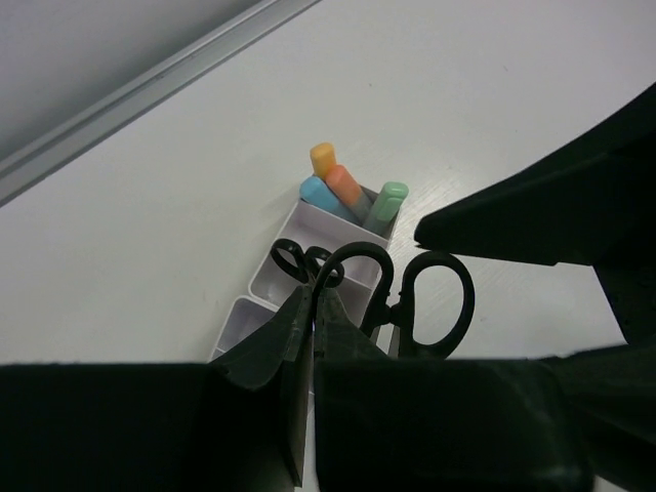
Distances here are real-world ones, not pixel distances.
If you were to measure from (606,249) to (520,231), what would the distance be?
36 mm

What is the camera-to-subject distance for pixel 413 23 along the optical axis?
51.6 centimetres

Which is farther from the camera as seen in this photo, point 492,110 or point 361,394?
point 492,110

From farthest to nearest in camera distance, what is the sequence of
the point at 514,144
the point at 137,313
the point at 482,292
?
the point at 514,144, the point at 482,292, the point at 137,313

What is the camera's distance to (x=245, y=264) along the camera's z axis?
0.45 m

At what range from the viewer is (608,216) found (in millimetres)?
138

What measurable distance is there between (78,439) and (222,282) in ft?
1.39

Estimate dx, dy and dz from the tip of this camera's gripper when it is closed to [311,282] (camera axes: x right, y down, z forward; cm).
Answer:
(-1.2, 1.1, 20.3)

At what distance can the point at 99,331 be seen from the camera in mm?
423

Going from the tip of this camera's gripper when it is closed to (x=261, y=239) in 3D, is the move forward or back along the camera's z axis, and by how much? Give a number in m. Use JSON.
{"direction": "forward", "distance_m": 0.305}

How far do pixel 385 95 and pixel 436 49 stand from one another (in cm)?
9.7

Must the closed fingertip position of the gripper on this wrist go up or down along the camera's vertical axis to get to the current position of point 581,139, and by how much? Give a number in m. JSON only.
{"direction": "up", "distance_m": 0.053}

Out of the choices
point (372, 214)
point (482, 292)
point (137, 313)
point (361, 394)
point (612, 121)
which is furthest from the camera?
point (482, 292)

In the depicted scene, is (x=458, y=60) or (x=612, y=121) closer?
(x=612, y=121)

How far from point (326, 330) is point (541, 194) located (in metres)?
0.09

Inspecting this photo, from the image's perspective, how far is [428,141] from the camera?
492 mm

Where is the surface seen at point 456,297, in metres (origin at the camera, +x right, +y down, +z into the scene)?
(0.146, 0.054, 0.464)

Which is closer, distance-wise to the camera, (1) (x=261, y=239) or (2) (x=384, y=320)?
(2) (x=384, y=320)

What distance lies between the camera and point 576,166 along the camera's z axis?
4.92 inches

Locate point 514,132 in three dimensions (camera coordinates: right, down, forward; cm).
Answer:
(23.3, -15.1, 50.5)

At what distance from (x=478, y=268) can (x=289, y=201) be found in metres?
0.23

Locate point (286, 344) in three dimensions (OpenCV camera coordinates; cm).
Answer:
(-1.0, 2.1, 9.1)

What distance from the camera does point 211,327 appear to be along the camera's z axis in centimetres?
43.4

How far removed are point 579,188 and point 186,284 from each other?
1.299 feet

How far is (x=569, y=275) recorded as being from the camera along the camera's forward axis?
48.0cm

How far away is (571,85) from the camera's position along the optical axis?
523 mm

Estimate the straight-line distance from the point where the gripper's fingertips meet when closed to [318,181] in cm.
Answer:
22.4
